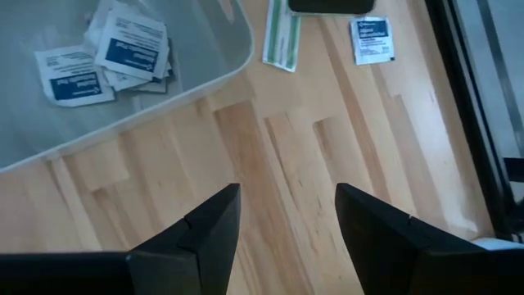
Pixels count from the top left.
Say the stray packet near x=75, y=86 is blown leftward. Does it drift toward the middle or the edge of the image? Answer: the edge
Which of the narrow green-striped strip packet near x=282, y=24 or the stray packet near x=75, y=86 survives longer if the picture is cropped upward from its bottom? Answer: the narrow green-striped strip packet
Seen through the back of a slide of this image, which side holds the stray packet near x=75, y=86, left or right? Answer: right
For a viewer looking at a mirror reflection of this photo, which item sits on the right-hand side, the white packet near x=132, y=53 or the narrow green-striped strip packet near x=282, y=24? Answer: the white packet
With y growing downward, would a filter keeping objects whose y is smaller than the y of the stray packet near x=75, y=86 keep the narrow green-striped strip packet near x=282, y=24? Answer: yes
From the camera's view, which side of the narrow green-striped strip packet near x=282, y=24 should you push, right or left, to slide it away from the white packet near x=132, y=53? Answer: left
